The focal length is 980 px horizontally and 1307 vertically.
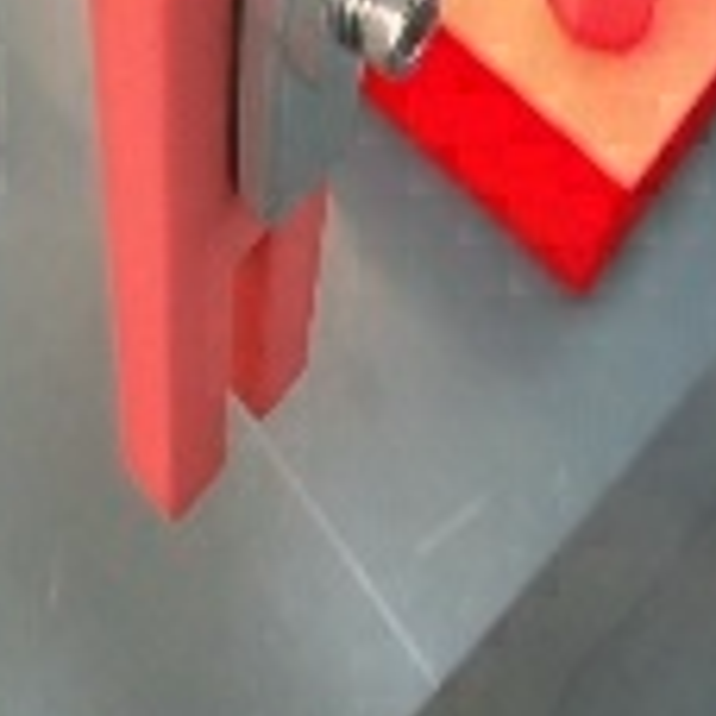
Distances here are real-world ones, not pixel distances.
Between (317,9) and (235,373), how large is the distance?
0.091 m

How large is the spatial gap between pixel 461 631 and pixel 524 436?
56 millimetres

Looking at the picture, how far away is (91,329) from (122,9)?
0.223 metres

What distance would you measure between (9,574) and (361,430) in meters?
0.119

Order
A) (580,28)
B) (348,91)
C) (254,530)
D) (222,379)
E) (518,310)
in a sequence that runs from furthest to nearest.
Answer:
(518,310)
(580,28)
(254,530)
(222,379)
(348,91)

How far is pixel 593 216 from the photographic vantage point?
1.105ft

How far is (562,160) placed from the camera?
0.334 m

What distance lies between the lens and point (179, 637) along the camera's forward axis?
295 mm

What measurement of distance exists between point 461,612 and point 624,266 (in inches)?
4.69

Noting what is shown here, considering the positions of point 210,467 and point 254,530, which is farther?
point 254,530

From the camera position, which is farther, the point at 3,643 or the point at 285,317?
the point at 3,643

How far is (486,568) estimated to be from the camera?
319 mm

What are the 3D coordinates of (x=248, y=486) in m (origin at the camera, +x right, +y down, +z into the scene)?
(-0.036, 0.031, 0.317)

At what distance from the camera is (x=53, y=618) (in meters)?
0.291

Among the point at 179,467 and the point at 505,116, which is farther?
the point at 505,116

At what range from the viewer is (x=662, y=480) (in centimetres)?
31.7

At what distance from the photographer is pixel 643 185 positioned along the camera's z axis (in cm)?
33.6

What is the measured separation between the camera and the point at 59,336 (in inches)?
12.88

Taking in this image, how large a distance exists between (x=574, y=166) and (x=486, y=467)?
0.258 ft

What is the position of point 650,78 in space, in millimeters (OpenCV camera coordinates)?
(94, -69, 337)

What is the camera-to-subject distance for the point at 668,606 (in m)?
0.277

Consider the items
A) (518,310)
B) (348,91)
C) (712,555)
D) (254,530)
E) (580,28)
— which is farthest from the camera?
(518,310)

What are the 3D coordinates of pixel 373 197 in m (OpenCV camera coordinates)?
(0.005, -0.045, 0.367)
